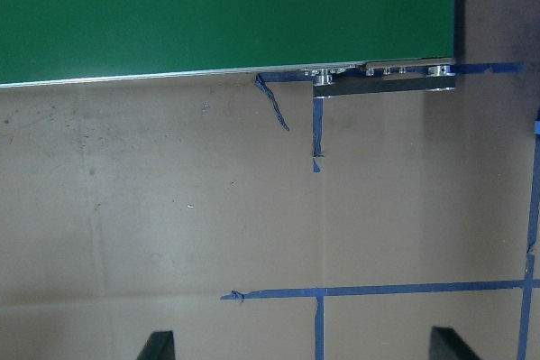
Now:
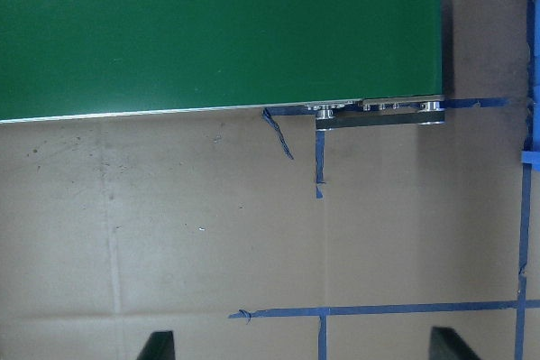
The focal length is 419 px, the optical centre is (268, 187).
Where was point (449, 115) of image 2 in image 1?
[459, 80]
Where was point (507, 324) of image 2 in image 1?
[512, 304]
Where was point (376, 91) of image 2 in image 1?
[380, 53]
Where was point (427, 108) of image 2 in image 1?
[437, 73]
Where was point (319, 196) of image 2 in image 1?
[317, 170]
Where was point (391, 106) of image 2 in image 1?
[397, 70]
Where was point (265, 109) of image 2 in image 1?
[258, 75]
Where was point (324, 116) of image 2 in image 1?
[323, 82]
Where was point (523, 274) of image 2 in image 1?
[531, 253]
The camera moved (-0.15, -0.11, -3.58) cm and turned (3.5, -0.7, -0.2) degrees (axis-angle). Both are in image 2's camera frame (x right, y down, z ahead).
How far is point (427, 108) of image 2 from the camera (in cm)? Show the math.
Match in image 1: (437, 73)
Lens distortion: small
Without the rotation = (437, 73) rotated by (-3.5, 0.7, 0.2) degrees = (441, 100)
Shift in x = 441 - 427 = 14 px
Pixels from centre = 441 - 268 = 173 px
Depth = (focal length * move right - pixels from centre * move ahead) / shift = (419 * (-0.15) - 173 * (-3.58)) / 14 = (-62.85 - (-619.34)) / 14 = 556.49 / 14 = 39.7 cm
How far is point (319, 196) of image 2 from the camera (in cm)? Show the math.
Match in image 1: (317, 170)
Lens distortion: small
Without the rotation = (317, 170) rotated by (-3.5, 0.7, 0.2) degrees = (322, 196)
Shift in x = 322 - 319 = 3 px, too small to triangulate
Estimated depth ≈ 48.9 cm
